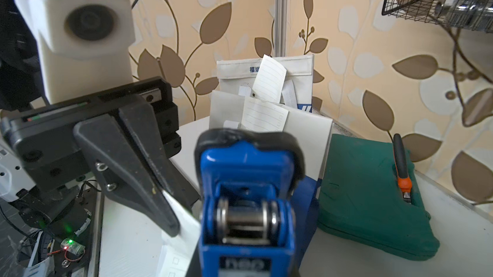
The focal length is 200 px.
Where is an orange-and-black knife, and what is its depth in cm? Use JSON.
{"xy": [404, 181], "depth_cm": 38.6}
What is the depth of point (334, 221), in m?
0.370
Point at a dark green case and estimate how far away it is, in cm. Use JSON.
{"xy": [365, 213], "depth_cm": 36.2}
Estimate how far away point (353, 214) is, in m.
0.364
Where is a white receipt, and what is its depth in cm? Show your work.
Location: (271, 76)
Opposite edges: (256, 75), (284, 82)
Size in pixels = √((284 - 256)² + (82 - 75)²) = 29 px
Real size ≈ 5.9 cm
Distance from the camera = focal length × real size / size in pixels = 200 × 5.9 / 29 = 40.7 cm
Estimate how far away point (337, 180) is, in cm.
41.8
